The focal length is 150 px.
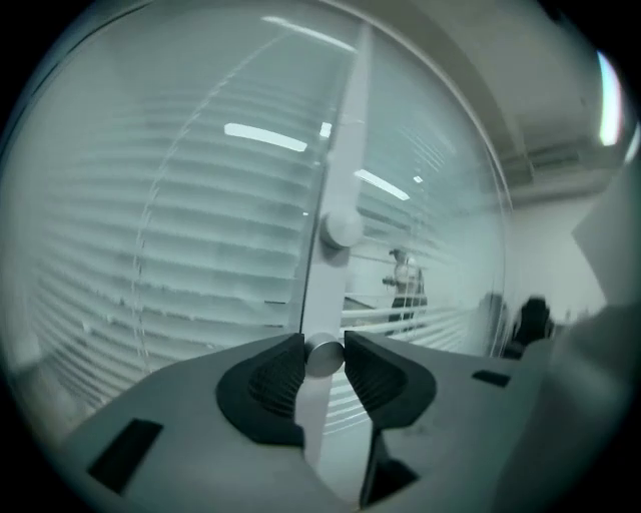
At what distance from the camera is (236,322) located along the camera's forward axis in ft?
0.390

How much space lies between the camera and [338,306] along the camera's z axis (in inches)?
4.80

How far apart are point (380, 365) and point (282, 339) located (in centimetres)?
5.8

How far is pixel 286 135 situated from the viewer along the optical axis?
0.138m

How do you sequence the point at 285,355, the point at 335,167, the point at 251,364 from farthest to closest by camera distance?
the point at 335,167 > the point at 285,355 > the point at 251,364

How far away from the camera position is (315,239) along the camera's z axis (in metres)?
0.112

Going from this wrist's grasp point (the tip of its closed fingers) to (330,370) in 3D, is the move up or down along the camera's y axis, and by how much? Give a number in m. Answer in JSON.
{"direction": "down", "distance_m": 0.036}

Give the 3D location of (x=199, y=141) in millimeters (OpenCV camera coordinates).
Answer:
(-126, -118, 107)

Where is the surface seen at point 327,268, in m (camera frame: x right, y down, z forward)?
(0.004, 0.009, 0.121)

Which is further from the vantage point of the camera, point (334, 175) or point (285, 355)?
point (334, 175)

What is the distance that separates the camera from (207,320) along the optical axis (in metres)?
0.110

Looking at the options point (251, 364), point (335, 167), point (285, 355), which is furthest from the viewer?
point (335, 167)

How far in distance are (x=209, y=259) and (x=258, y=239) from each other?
0.154ft

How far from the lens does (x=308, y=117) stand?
0.146 m

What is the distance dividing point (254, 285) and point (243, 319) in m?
0.033

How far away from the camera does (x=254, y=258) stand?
0.419ft

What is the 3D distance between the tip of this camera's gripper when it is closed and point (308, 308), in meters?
0.023

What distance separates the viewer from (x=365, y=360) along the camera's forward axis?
0.074 m

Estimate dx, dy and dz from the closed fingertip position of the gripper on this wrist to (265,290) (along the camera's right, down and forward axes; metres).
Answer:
(-0.059, -0.023, 0.020)

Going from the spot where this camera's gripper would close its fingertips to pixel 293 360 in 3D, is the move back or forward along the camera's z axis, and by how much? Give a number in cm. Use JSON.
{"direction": "back", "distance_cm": 2.3}

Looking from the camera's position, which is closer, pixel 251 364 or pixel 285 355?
pixel 251 364

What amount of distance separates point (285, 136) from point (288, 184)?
6.1 cm

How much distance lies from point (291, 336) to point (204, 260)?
0.098 metres

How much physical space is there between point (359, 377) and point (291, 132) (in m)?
0.231

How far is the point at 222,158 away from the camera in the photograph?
0.117 metres

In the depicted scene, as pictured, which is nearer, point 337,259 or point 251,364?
point 251,364

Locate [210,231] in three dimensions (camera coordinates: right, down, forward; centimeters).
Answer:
(-9.8, -2.2, 11.5)
